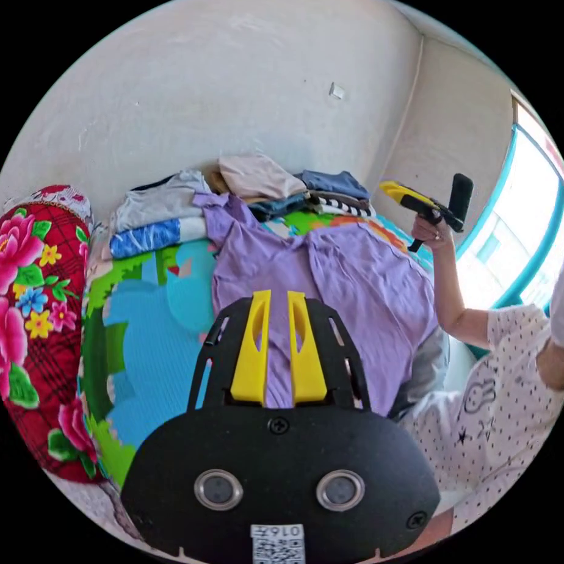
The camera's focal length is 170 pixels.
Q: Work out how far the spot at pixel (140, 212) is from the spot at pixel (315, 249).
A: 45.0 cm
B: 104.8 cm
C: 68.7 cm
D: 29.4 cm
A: C
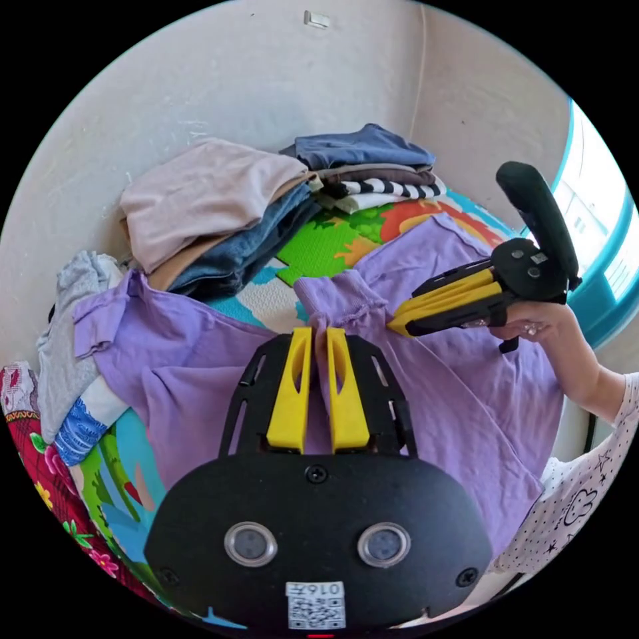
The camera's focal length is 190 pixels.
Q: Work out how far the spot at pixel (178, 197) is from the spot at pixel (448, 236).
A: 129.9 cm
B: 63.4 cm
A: B
